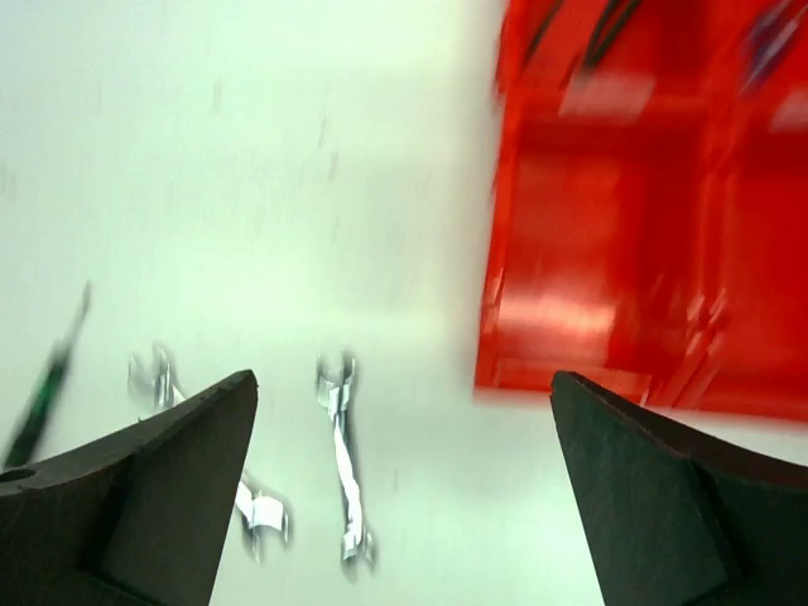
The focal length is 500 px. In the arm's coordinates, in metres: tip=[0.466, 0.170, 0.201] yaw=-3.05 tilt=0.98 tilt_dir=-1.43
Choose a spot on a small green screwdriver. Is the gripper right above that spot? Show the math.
Small green screwdriver: at (23, 447)
Spot straight below the gripper: (430, 377)
Error right in the picture ≈ -0.301 m
Error up in the picture ≈ -0.049 m
Picture right, in the arm's axes = (cos(yaw), sin(yaw)) = (cos(-3.05), sin(-3.05)) = (-0.996, -0.091)
Picture up, in the arm's axes = (-sin(yaw), cos(yaw)) = (0.091, -0.996)
Move = error right × picture right + error up × picture up = -0.301 × (-0.996, -0.091) + (-0.049) × (0.091, -0.996) = (0.295, 0.076) m
Target = tip + move = (0.466, 0.170) + (0.295, 0.076) = (0.761, 0.246) m
Distance to move = √(0.295² + 0.076²) = 0.305 m
Lined up (within 0.02 m)? 0.305 ≥ 0.02, so no
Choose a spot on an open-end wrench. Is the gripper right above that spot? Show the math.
Open-end wrench: at (335, 390)
Spot straight below the gripper: (430, 377)
Error right in the picture ≈ -0.068 m
Error up in the picture ≈ -0.009 m
Picture right, in the arm's axes = (cos(yaw), sin(yaw)) = (cos(-3.05), sin(-3.05)) = (-0.996, -0.091)
Picture up, in the arm's axes = (-sin(yaw), cos(yaw)) = (0.091, -0.996)
Move = error right × picture right + error up × picture up = -0.068 × (-0.996, -0.091) + (-0.009) × (0.091, -0.996) = (0.067, 0.015) m
Target = tip + move = (0.466, 0.170) + (0.067, 0.015) = (0.533, 0.185) m
Distance to move = √(0.067² + 0.015²) = 0.069 m
Lined up (within 0.02 m)? 0.069 ≥ 0.02, so no
